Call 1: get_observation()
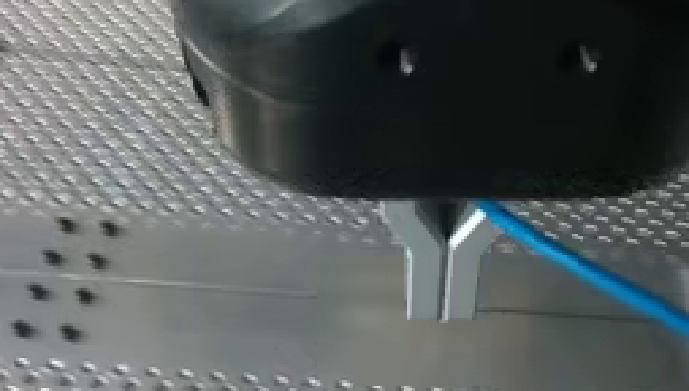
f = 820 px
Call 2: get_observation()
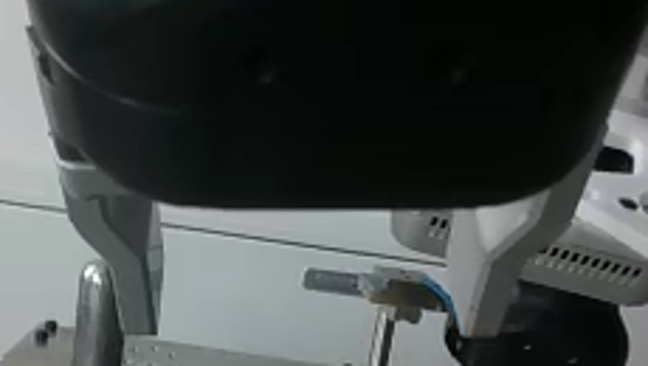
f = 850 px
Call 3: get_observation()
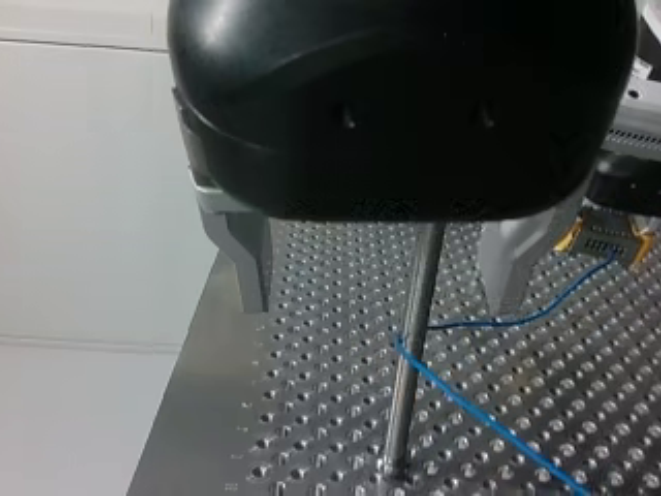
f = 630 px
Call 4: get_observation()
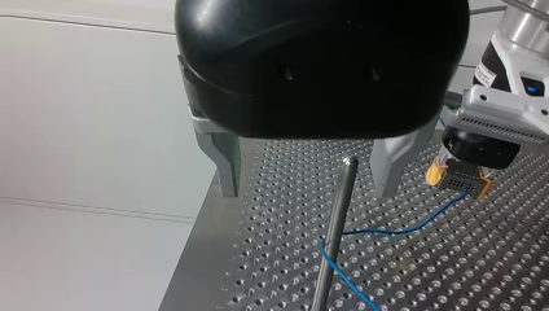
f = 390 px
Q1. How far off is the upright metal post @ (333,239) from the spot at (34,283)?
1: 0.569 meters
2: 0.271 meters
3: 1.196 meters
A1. 3

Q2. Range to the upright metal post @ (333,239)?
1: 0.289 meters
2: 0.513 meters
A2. 1

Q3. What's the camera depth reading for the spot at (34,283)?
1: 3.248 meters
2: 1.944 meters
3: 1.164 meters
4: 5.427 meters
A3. 3

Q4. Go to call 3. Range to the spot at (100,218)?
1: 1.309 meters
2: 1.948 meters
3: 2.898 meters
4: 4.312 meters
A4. 1

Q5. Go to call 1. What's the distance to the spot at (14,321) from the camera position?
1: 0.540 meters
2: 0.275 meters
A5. 1

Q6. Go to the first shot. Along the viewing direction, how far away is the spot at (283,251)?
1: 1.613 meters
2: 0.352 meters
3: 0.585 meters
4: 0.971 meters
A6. 3

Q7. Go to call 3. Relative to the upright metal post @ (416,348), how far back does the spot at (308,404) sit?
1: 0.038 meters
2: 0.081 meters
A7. 2

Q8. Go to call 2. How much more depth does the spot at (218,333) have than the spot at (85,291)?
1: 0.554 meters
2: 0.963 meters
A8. 2

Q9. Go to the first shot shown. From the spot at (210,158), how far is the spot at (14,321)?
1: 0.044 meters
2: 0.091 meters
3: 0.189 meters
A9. 3

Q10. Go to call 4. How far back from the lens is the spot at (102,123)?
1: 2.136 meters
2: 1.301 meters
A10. 2

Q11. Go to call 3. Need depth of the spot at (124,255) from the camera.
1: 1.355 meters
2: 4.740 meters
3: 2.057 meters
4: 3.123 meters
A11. 1

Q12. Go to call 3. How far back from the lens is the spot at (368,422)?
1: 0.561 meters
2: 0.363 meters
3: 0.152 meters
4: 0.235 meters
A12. 2

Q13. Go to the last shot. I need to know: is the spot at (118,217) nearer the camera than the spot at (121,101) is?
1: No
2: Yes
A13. 1

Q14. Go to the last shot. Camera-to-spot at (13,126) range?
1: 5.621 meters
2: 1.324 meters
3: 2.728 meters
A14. 2

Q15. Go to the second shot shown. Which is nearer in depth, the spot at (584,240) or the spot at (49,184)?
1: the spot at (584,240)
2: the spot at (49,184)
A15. 1

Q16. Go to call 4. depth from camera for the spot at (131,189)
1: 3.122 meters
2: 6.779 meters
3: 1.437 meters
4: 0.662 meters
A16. 3

